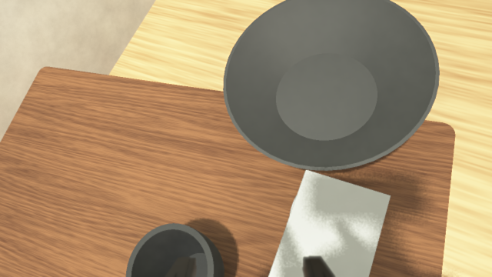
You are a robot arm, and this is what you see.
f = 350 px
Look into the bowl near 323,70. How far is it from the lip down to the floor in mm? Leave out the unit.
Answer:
42
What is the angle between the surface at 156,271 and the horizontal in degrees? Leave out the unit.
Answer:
78
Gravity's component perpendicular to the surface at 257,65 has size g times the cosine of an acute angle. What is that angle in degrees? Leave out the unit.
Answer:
47
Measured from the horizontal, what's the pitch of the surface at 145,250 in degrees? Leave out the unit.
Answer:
88
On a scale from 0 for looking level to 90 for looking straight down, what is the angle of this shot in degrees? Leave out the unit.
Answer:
63
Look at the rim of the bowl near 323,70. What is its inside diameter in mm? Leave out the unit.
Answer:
173
